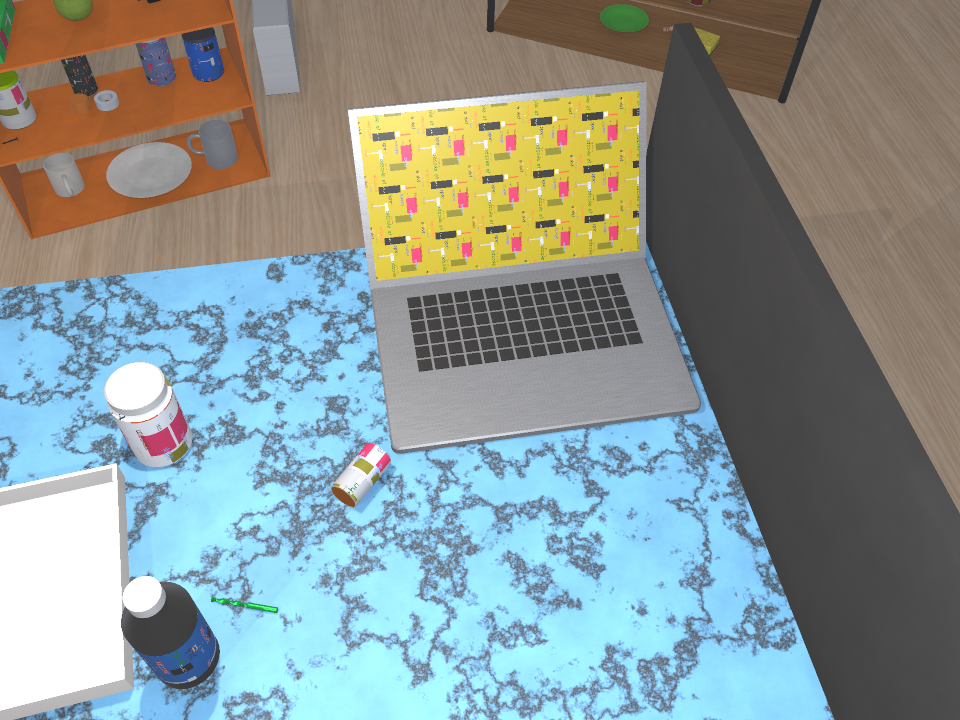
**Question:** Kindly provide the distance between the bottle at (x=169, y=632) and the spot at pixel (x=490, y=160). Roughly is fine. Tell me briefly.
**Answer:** Straight line: 62 cm.

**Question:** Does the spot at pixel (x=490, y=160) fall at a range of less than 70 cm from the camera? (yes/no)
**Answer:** No

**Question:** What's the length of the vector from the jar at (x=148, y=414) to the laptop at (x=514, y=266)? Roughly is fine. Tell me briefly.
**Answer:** It comes to 46 cm.

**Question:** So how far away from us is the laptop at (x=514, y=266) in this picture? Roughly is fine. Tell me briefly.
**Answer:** Somewhere near 111 cm.

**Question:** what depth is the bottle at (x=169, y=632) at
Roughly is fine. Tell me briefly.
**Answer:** I'd estimate 73 cm.

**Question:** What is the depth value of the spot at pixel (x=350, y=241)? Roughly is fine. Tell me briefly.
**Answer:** Estimated at 210 cm.

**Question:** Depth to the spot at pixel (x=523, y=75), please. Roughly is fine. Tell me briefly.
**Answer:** It's about 249 cm away.

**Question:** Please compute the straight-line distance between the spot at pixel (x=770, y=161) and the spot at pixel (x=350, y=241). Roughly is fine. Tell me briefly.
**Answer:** I get 109 cm.

